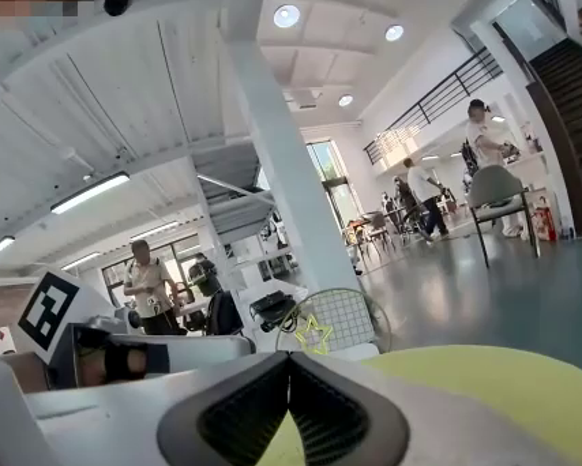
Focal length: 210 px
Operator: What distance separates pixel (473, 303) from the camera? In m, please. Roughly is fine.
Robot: 1.0
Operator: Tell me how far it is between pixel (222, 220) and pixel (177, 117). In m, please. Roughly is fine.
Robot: 1.5
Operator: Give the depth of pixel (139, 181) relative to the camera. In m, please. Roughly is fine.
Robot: 2.8
